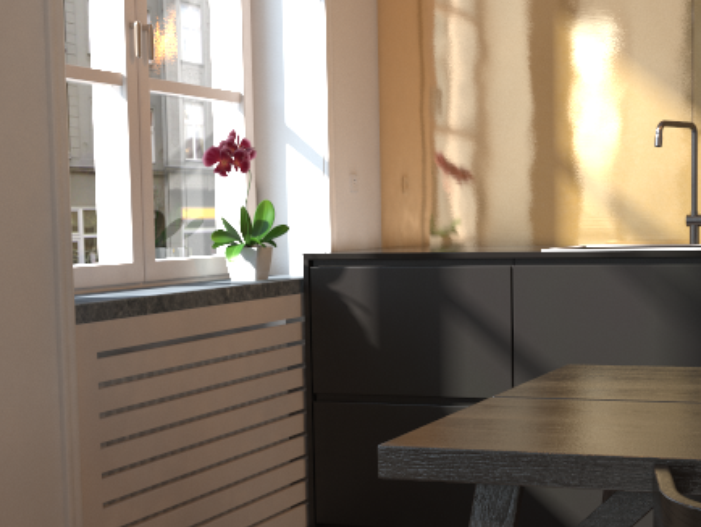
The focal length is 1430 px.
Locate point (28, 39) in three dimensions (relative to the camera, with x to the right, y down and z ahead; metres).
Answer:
(-0.68, -0.47, 3.05)

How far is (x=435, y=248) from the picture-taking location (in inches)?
181

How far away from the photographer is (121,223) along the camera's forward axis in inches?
561

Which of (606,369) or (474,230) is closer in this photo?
(606,369)

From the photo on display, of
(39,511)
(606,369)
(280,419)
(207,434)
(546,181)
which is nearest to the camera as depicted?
(606,369)

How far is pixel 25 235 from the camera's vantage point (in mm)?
3029

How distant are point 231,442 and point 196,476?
0.68 feet

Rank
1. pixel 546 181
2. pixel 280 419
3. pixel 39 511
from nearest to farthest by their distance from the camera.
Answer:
pixel 39 511
pixel 280 419
pixel 546 181

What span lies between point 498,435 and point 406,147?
2.92 m

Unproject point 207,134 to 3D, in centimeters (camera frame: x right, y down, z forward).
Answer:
(-525, -469, 5313)

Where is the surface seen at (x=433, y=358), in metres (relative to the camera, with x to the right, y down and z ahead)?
(0.24, 0.27, 4.12)

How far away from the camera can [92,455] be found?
324 centimetres

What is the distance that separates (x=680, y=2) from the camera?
178 inches

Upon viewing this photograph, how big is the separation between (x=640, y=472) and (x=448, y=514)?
92.1 inches

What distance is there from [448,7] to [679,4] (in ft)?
2.51

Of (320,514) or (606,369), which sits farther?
(320,514)

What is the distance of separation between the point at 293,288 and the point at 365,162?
0.72m

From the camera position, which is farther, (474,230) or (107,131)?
(107,131)

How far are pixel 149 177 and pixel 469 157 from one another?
1276 millimetres

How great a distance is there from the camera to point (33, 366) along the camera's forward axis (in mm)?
3046

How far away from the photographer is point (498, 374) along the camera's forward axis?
4.05 m

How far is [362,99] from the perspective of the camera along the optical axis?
15.7 feet

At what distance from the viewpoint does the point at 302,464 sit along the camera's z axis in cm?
429
